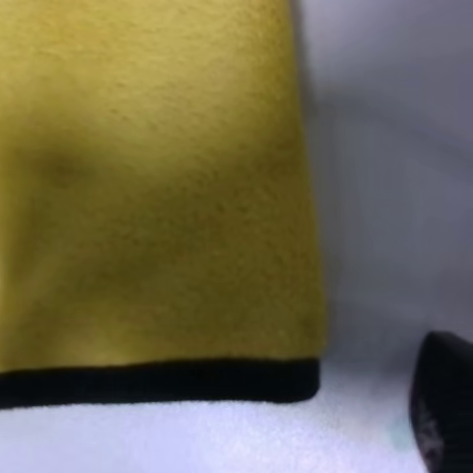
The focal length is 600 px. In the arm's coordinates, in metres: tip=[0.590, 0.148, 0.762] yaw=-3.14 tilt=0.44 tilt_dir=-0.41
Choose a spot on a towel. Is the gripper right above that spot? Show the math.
Towel: pixel (75, 176)
Where the gripper would land: (190, 373)
Error right in the picture ≈ -0.027 m
Error up in the picture ≈ 0.041 m
Picture right, in the arm's axes = (cos(yaw), sin(yaw)) = (cos(-3.14), sin(-3.14)) = (-1.000, -0.002)
Picture up, in the arm's axes = (-sin(yaw), cos(yaw)) = (0.002, -1.000)
Move = error right · picture right + error up · picture up = -0.027 · (-1.000, -0.002) + 0.041 · (0.002, -1.000) = (0.027, -0.041) m
Goal = tip + move = (0.590, 0.148) + (0.027, -0.041) = (0.617, 0.107) m
Distance to move = √(0.027² + (-0.041)²) = 0.049 m
Lined up (within 0.02 m)? 0.049 ≥ 0.02, so no
